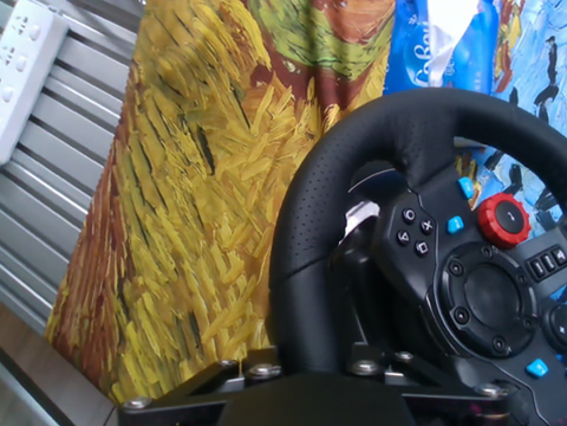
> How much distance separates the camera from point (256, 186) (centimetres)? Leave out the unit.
54.2
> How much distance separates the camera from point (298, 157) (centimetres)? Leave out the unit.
52.7
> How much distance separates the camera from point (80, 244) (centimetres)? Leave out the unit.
62.6
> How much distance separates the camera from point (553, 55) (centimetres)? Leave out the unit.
43.7
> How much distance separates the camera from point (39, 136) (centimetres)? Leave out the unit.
67.2
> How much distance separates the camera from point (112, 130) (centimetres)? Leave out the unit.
62.9
